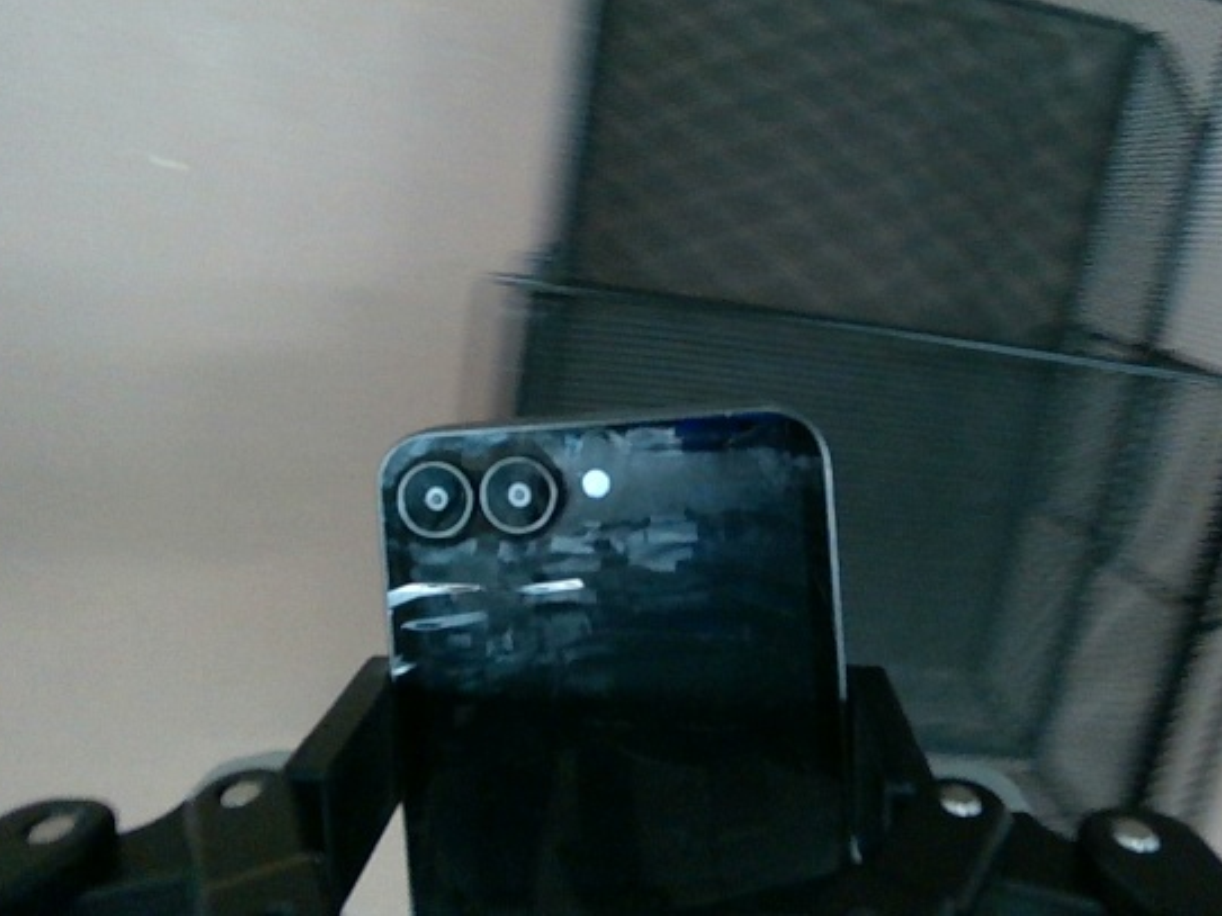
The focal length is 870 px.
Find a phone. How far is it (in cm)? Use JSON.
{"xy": [613, 599], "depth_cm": 14.6}
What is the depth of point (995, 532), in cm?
42.6
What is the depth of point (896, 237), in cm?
39.2
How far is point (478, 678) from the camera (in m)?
0.15
